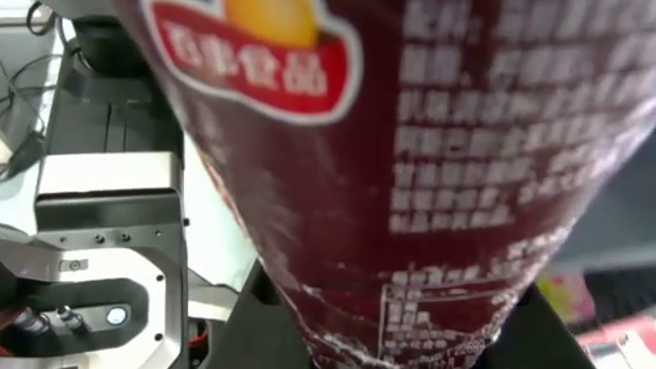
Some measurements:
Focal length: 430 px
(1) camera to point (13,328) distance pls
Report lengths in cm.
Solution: 36.5
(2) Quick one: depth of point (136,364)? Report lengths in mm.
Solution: 377
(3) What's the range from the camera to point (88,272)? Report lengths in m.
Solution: 0.407
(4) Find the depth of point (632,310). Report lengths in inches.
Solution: 18.1
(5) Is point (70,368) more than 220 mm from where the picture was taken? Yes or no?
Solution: Yes
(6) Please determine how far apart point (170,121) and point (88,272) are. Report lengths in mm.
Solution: 190
